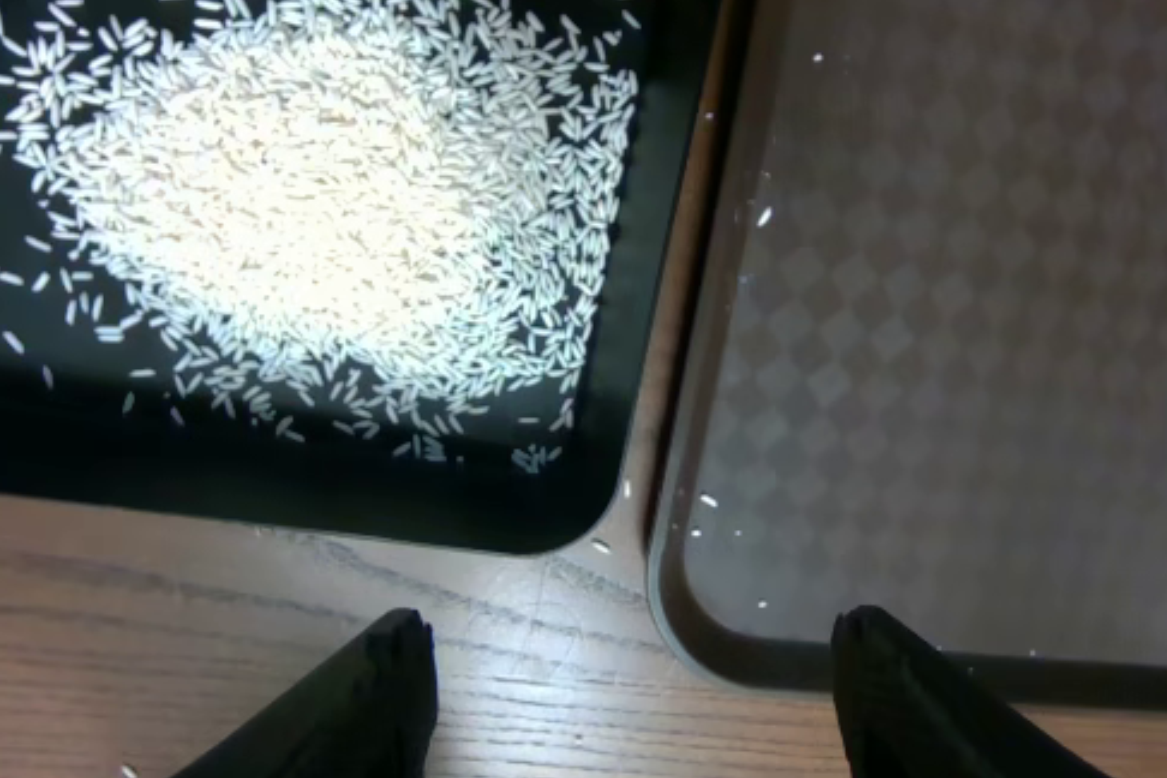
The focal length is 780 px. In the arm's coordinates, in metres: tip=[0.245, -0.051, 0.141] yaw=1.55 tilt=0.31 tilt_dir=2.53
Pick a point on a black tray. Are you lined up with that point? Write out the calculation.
Black tray: at (54, 445)
Spot straight below the gripper: (538, 389)
Offset right in the image ≈ -0.134 m
Offset up in the image ≈ -0.011 m
Image right, in the arm's axes = (cos(yaw), sin(yaw)) = (cos(1.55), sin(1.55)) = (0.021, 1.000)
Image up, in the arm's axes = (-sin(yaw), cos(yaw)) = (-1.000, 0.021)
Move = offset right × image right + offset up × image up = -0.134 × (0.021, 1.000) + (-0.011) × (-1.000, 0.021) = (0.008, -0.134) m
New position = tip + move = (0.245, -0.051) + (0.008, -0.134) = (0.253, -0.185) m
Length of the move = √(0.008² + (-0.134)²) = 0.134 m
Lined up (within 0.02 m)? 0.134 ≥ 0.02, so no
